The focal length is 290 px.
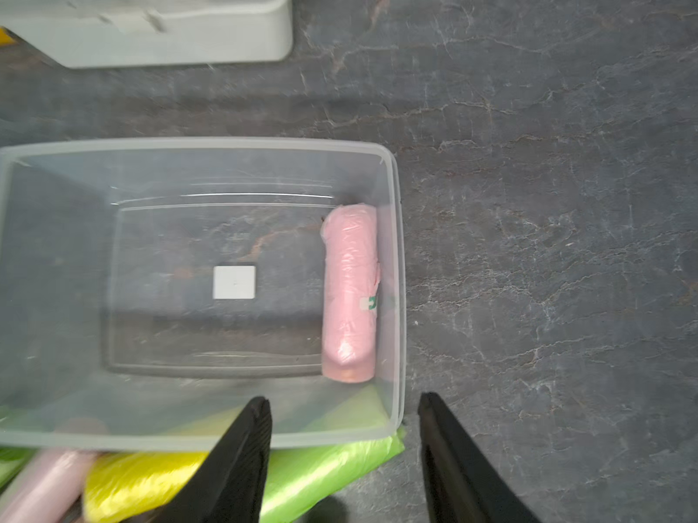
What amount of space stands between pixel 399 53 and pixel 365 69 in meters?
0.041

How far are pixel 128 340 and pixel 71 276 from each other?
0.283ft

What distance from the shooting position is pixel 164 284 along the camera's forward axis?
0.293 metres

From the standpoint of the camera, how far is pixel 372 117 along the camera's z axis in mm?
312

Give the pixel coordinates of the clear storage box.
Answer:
(183, 144)

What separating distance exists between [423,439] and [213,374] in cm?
25.3

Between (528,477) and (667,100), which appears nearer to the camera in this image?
(528,477)

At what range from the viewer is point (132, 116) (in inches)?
12.02

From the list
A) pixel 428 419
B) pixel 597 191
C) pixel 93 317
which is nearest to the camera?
pixel 428 419

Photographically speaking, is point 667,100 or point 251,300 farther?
point 667,100

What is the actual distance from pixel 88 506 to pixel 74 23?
1.265ft

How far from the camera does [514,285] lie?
0.996ft

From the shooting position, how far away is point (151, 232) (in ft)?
0.973

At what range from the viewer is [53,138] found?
30.1 cm

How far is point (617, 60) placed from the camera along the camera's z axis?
0.325 metres

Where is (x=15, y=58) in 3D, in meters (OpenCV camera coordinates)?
(-0.367, -0.208, 0.306)

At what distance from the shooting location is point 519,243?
307 mm

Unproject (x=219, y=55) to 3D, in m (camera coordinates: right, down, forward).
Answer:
(-0.138, -0.204, 0.302)
